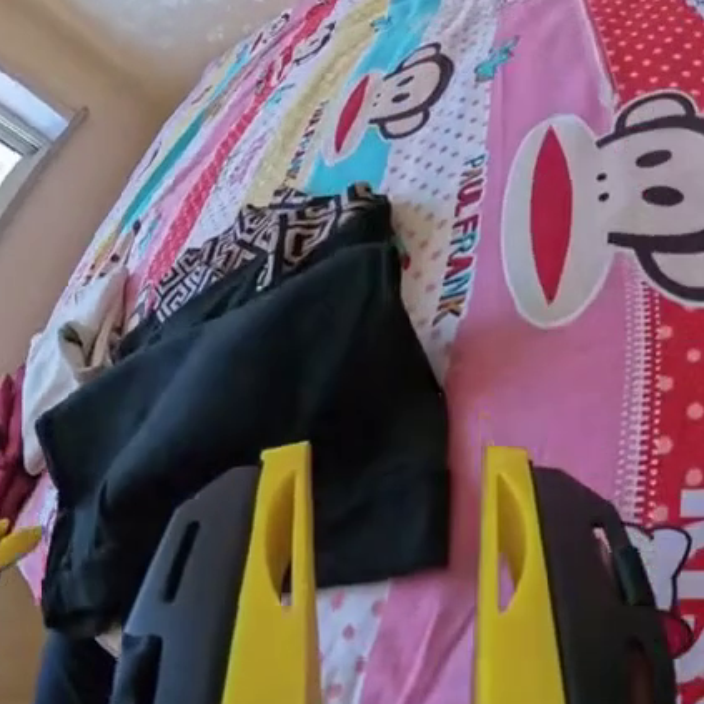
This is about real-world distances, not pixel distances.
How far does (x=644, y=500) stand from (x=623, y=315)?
3.82 inches

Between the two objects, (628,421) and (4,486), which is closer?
(628,421)

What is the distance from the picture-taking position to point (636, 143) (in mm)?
269

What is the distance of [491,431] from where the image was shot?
8.80 inches

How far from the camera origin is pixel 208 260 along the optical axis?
531 millimetres

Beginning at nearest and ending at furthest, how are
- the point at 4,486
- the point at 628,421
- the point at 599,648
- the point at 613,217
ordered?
the point at 599,648, the point at 628,421, the point at 613,217, the point at 4,486

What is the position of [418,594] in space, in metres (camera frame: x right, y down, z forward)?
(0.030, 0.111, 0.193)

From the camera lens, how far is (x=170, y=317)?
487mm

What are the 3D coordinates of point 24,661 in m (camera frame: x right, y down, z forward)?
(-1.200, 0.997, 1.169)

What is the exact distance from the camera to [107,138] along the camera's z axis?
5.244 feet

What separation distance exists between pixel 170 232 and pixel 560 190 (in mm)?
609

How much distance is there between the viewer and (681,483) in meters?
0.153

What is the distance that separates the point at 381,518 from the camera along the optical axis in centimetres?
22.3

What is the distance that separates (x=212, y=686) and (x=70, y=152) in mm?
1944

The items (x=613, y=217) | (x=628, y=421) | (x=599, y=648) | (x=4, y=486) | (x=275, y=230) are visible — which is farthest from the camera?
(x=4, y=486)

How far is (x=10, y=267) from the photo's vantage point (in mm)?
1351

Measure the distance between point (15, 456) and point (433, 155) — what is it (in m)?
0.710

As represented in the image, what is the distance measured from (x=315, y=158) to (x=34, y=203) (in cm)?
141.2

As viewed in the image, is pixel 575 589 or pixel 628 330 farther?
pixel 628 330

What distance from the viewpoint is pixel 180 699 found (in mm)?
54

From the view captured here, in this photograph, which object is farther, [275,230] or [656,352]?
[275,230]

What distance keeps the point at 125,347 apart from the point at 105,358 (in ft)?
0.272

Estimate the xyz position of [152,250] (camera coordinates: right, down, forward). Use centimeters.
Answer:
(-33.0, -17.9, 75.0)
